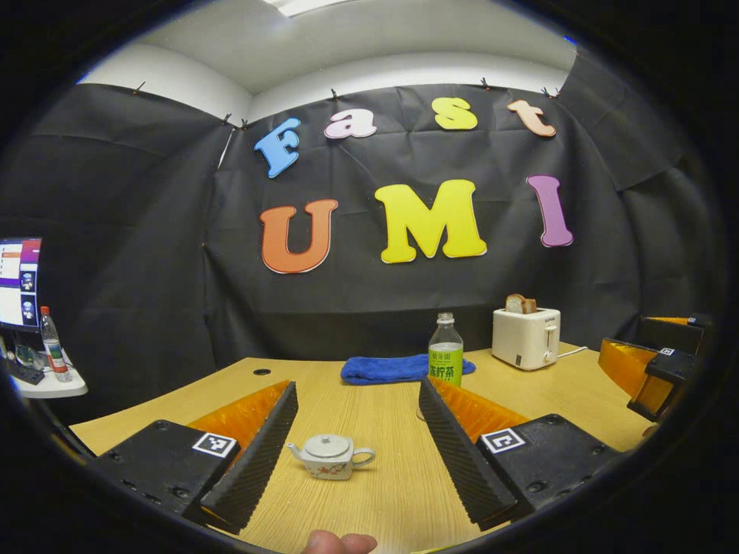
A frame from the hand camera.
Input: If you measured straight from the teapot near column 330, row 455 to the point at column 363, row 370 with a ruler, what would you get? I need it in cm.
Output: 40.0 centimetres
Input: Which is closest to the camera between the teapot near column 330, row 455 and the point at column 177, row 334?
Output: the teapot near column 330, row 455
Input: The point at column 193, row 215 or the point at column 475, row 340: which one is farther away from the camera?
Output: the point at column 193, row 215
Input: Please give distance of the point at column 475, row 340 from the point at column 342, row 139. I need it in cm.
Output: 100.4 centimetres
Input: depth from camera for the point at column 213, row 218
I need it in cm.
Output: 88.9 centimetres
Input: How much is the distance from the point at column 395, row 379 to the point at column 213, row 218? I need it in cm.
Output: 100.1 centimetres
